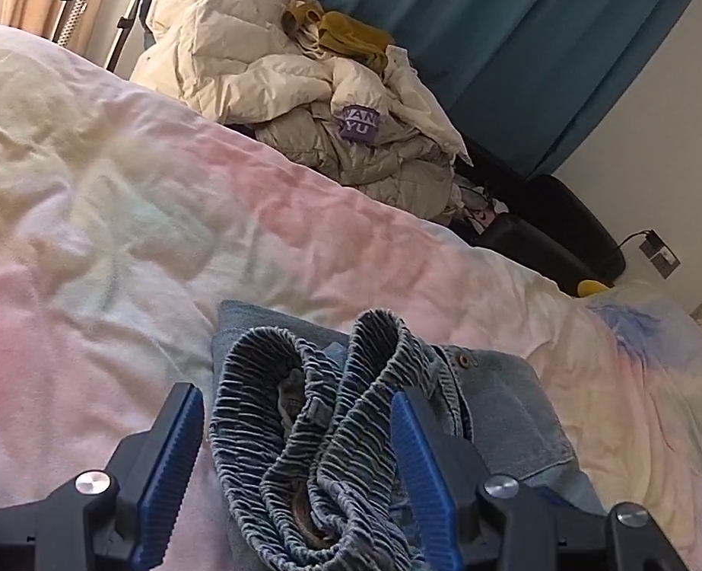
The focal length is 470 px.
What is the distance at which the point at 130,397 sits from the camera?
0.767 ft

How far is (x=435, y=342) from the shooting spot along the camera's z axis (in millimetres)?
487

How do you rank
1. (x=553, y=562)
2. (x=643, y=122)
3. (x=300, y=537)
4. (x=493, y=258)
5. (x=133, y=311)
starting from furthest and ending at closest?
(x=643, y=122) → (x=493, y=258) → (x=133, y=311) → (x=300, y=537) → (x=553, y=562)

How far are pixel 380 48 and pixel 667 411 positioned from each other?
1.07m

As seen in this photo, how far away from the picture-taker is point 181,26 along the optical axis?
0.81 meters

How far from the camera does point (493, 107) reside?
5.336 ft

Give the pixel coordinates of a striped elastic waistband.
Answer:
(295, 442)

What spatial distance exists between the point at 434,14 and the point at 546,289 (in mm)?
1026

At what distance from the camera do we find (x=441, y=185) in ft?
3.96

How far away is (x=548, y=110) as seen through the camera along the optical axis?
1.68 m

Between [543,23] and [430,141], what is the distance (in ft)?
2.71

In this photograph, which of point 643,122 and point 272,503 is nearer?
point 272,503

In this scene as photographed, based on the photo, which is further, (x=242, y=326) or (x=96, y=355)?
(x=242, y=326)

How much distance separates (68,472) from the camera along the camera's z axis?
18.2 cm

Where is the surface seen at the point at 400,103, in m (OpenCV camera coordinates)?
(0.129, -0.444, 1.086)

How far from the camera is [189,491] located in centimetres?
21.9

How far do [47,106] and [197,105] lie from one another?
1.868 ft

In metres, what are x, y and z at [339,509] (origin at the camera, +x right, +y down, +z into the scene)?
(-0.003, 0.097, 0.187)
